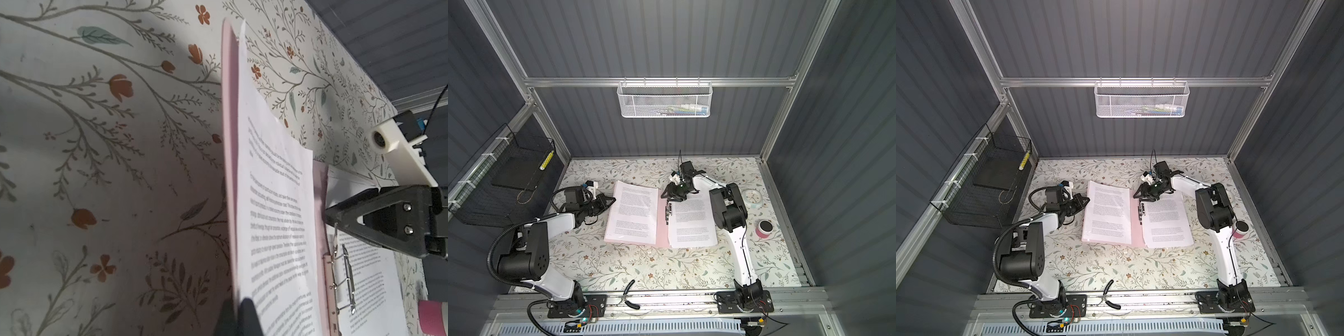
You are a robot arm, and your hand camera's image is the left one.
From the fingertips, how far forward (along the gripper axis) is the silver metal clip seen at (346, 280)? Reply in plain English. -> 0.169 m ahead.
In this picture, the silver metal clip seen at (346, 280) is left of the gripper or right? Reply in plain English. -> My answer: right.
